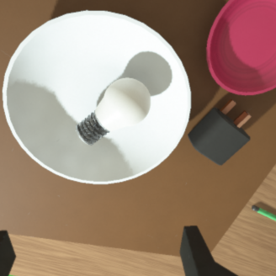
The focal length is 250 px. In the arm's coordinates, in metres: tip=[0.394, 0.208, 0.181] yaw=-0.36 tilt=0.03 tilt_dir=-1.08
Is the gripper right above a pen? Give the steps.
Pen: at (272, 216)
Going straight down, the gripper lands at: (104, 111)
Offset right in the image ≈ 0.233 m
Offset up in the image ≈ -0.189 m
Image right, in the arm's axes = (cos(yaw), sin(yaw)) = (cos(-0.36), sin(-0.36)) = (0.936, -0.352)
Image up, in the arm's axes = (-sin(yaw), cos(yaw)) = (0.352, 0.936)
Move = offset right · image right + offset up · image up = 0.233 · (0.936, -0.352) + (-0.189) · (0.352, 0.936) = (0.152, -0.259) m
New position = tip + move = (0.394, 0.208) + (0.152, -0.259) = (0.546, -0.051) m
Distance to move = √(0.152² + (-0.259)²) = 0.300 m
Lined up (within 0.02 m)? 0.300 ≥ 0.02, so no
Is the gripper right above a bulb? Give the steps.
Bulb: at (116, 110)
Going straight down, the gripper lands at: (104, 111)
Offset right in the image ≈ 0.011 m
Offset up in the image ≈ 0.004 m
Image right, in the arm's axes = (cos(yaw), sin(yaw)) = (cos(-0.36), sin(-0.36)) = (0.936, -0.352)
Image up, in the arm's axes = (-sin(yaw), cos(yaw)) = (0.352, 0.936)
Move = offset right · image right + offset up · image up = 0.011 · (0.936, -0.352) + 0.004 · (0.352, 0.936) = (0.012, 0.000) m
New position = tip + move = (0.394, 0.208) + (0.012, 0.000) = (0.406, 0.208) m
Distance to move = √(0.012² + 0.000²) = 0.012 m
Lined up (within 0.02 m)? 0.012 < 0.02, so yes
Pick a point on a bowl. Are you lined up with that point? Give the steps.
Bowl: at (76, 83)
Going straight down, the gripper lands at: (104, 111)
Offset right in the image ≈ -0.027 m
Offset up in the image ≈ 0.014 m
Image right, in the arm's axes = (cos(yaw), sin(yaw)) = (cos(-0.36), sin(-0.36)) = (0.936, -0.352)
Image up, in the arm's axes = (-sin(yaw), cos(yaw)) = (0.352, 0.936)
Move = offset right · image right + offset up · image up = -0.027 · (0.936, -0.352) + 0.014 · (0.352, 0.936) = (-0.020, 0.023) m
New position = tip + move = (0.394, 0.208) + (-0.020, 0.023) = (0.374, 0.231) m
Distance to move = √((-0.020)² + 0.023²) = 0.030 m
Lined up (within 0.02 m)? 0.030 ≥ 0.02, so no
